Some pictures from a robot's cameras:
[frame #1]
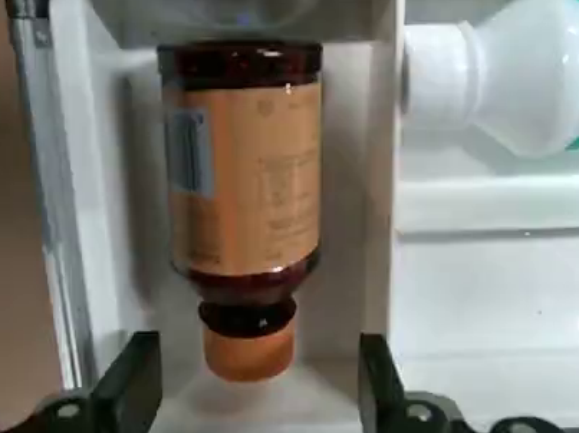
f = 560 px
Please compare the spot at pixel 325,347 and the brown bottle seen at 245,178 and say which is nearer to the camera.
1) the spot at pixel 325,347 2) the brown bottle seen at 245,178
2
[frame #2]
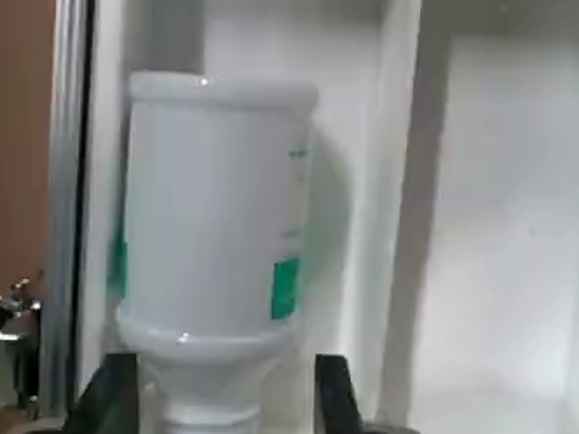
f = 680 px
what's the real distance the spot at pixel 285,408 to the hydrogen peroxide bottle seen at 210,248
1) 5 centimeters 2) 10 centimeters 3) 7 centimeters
3
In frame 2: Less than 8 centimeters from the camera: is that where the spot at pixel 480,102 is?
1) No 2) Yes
1
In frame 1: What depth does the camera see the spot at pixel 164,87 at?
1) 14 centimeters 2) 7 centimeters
1
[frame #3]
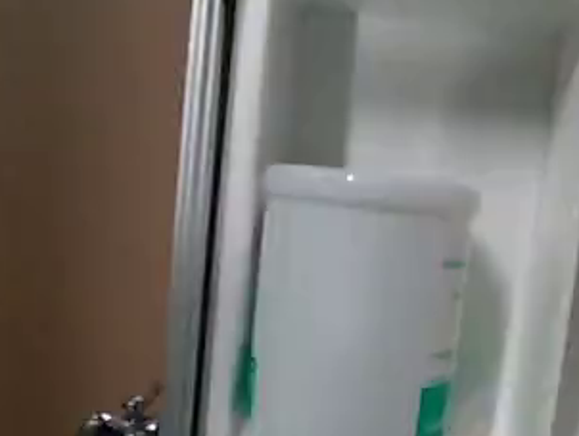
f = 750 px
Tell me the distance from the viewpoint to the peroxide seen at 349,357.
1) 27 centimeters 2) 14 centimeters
2
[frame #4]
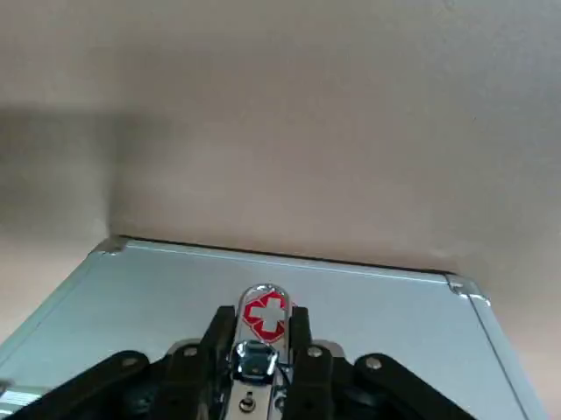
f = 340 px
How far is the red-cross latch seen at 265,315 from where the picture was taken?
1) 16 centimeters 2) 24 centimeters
1
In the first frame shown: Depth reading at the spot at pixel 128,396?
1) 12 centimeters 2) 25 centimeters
1
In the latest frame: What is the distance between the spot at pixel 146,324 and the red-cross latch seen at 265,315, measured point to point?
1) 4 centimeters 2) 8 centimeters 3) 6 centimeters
3
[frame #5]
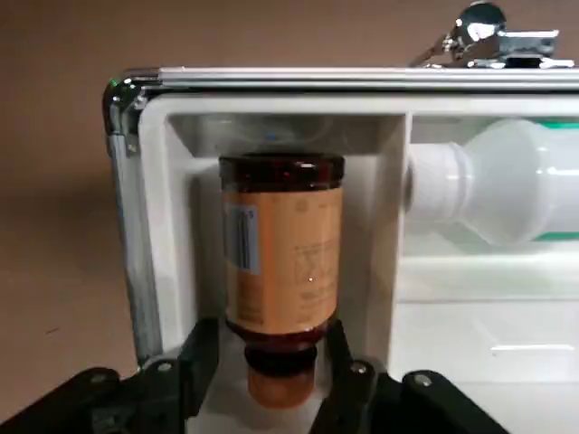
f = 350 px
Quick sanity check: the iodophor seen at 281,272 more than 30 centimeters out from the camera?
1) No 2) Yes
1
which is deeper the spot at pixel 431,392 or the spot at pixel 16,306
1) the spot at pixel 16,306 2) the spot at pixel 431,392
1
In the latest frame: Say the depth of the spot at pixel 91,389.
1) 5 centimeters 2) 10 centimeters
2
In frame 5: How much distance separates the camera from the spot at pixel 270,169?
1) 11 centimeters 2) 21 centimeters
1
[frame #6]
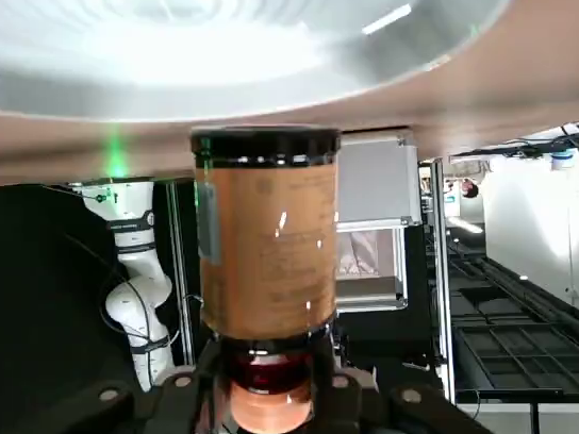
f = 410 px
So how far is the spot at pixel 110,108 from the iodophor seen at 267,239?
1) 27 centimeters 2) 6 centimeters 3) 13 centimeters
3
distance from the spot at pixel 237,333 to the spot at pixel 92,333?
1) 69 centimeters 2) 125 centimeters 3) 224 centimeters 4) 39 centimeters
2
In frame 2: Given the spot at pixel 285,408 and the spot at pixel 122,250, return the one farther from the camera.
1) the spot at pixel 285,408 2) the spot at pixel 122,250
1
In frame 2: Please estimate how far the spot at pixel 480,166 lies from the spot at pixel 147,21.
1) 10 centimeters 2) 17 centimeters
1
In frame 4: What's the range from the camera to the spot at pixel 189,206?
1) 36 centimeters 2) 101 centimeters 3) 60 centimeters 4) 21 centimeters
4
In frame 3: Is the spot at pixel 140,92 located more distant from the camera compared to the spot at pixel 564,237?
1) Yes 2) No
1
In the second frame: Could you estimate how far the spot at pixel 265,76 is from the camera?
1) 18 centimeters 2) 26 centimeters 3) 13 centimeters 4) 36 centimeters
1
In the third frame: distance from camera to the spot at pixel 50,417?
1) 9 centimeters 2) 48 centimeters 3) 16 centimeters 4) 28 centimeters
4
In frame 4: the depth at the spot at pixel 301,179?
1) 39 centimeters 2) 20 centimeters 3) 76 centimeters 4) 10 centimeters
2
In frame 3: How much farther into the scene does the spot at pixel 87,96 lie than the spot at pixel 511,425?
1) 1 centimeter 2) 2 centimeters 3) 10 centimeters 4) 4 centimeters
3
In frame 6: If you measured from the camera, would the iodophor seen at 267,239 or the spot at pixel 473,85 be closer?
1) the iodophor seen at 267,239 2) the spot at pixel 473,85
1
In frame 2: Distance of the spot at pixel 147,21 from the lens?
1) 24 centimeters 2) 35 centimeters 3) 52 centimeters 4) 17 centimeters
4
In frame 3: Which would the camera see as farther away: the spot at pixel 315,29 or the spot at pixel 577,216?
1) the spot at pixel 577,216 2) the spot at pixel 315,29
2
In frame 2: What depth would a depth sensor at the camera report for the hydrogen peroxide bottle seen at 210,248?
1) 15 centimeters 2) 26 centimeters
1
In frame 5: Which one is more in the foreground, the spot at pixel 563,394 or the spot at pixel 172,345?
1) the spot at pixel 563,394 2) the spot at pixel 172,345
2
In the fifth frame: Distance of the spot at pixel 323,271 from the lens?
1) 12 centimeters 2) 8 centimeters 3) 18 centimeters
1
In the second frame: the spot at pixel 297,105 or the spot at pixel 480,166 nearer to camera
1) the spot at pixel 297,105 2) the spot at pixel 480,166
1
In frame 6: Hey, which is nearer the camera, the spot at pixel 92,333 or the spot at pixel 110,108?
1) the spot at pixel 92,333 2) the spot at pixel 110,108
2
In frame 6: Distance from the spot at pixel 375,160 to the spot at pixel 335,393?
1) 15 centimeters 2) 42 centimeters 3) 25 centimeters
2
